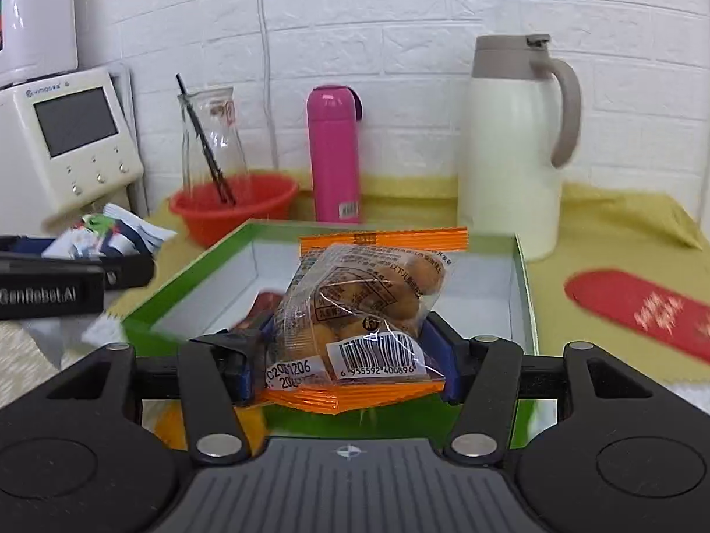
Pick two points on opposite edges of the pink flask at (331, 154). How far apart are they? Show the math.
Actual size ~ 6.2 cm
Edges: (310, 154), (357, 154)
Size in pixels = 357 - 310 = 47 px
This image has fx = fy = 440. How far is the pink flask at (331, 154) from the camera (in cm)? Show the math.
Distance = focal length * actual size / size in pixels = 440 * 6.2 / 47 = 58.0 cm
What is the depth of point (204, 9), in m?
0.632
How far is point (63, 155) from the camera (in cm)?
58.7
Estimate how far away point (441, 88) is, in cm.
57.2
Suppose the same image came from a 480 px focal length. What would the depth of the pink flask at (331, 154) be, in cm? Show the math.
Distance = focal length * actual size / size in pixels = 480 * 6.2 / 47 = 63.3 cm
